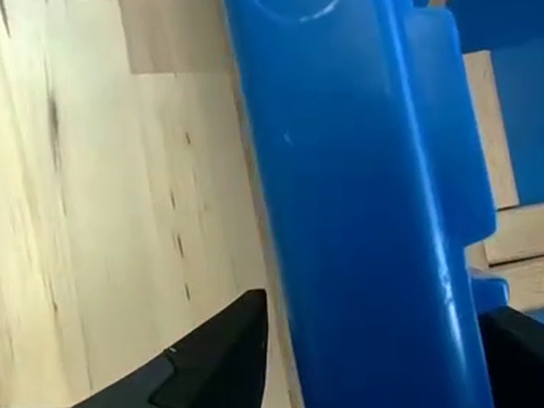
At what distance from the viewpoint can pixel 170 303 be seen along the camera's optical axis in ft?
0.687

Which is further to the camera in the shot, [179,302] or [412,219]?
[179,302]

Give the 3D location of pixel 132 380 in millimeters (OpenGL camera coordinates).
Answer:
(-19, -24, -66)

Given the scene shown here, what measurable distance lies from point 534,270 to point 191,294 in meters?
0.169

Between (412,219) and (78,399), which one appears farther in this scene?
(78,399)

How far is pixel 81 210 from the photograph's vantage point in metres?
0.207

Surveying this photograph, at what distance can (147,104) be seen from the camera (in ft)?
0.725

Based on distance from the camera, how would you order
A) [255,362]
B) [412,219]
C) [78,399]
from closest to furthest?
[412,219] → [255,362] → [78,399]

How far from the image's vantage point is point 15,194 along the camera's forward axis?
0.659 ft

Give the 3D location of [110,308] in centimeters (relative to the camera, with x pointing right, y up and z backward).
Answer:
(-6.5, -4.2, -20.3)

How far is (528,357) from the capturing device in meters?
0.070

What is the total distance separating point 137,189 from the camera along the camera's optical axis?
0.701ft

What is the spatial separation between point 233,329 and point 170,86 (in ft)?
0.539

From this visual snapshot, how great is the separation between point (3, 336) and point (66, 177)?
0.065 m

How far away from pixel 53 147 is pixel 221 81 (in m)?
0.077

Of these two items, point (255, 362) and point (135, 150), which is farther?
point (135, 150)

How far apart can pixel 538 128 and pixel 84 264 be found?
0.227 metres

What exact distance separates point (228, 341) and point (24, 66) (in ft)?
0.587

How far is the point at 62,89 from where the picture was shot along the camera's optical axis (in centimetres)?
21.3

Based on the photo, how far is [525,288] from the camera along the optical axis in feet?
0.767

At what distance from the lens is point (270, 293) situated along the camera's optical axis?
220 millimetres

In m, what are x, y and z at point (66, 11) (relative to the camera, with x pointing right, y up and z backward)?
(-0.086, 0.081, -0.219)

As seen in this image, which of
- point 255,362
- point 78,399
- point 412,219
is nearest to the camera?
point 412,219
